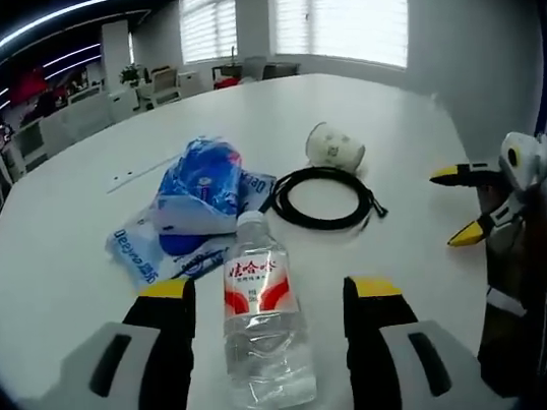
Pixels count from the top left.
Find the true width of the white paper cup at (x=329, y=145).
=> About 6cm
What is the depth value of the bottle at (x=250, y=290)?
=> About 13cm
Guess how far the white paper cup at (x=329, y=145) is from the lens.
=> About 33cm
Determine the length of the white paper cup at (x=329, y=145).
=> About 9cm
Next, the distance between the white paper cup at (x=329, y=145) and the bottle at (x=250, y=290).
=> About 26cm
